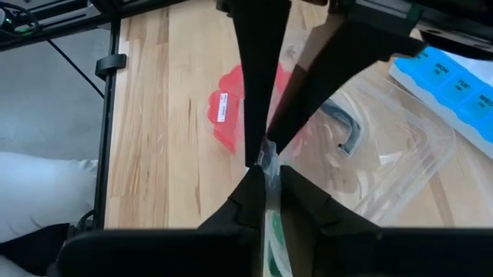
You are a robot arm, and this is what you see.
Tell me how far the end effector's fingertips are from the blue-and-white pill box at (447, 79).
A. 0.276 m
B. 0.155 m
A.
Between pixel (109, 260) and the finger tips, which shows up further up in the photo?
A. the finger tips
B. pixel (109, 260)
A.
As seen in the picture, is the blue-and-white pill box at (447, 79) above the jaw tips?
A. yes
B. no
A.
